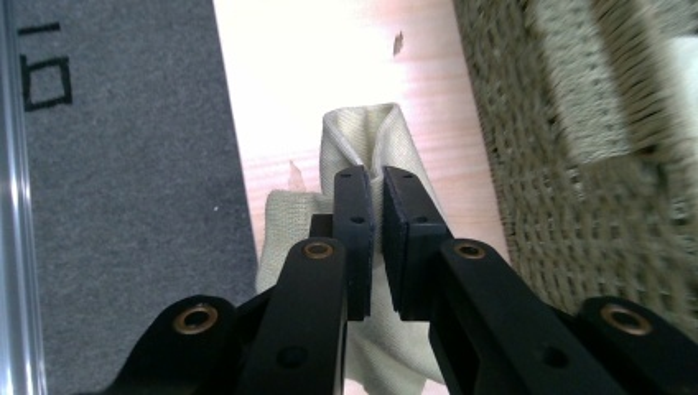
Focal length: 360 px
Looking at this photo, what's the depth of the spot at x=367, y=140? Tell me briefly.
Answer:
Around 5.8 inches.
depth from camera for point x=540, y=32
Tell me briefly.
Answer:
6.3 inches or so.
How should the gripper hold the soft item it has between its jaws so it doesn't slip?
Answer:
Pinch a gathered fold of the fabric firmly between both jaws before lifting.
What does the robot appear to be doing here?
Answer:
It seems to be gripping a piece of pale cloth, perhaps to pick it up or move it.
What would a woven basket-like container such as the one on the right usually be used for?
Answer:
Storing or carrying household items
